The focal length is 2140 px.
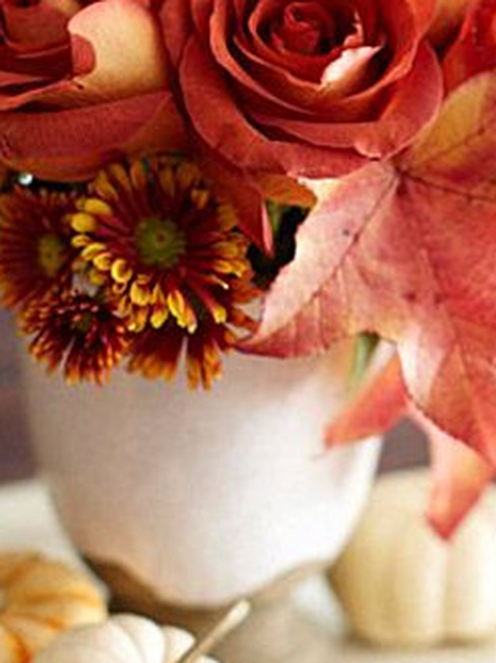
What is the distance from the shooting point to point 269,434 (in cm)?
71

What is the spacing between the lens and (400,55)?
1.99ft

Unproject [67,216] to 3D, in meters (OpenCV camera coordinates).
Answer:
(-0.05, -0.03, 0.63)

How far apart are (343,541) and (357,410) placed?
0.24ft

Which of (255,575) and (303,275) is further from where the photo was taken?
(255,575)

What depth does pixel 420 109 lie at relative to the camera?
61 cm

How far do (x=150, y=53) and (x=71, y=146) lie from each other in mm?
35

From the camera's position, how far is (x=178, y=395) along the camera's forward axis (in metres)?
0.70

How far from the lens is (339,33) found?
61cm

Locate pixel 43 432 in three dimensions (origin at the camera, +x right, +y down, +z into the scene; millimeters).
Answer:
(-70, 35, 741)

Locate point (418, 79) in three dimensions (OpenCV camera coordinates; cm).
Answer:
(5, -7, 61)

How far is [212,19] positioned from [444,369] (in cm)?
12

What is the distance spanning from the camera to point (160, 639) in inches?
27.3

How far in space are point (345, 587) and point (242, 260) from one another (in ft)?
0.86

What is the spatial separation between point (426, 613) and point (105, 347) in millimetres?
255

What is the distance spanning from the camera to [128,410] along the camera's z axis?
0.71 meters

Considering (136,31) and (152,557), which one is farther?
(152,557)

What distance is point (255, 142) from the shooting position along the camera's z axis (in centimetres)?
60

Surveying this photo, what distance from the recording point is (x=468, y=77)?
2.08 feet

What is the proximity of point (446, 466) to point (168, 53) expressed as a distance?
198mm

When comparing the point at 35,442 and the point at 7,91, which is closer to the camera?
the point at 7,91
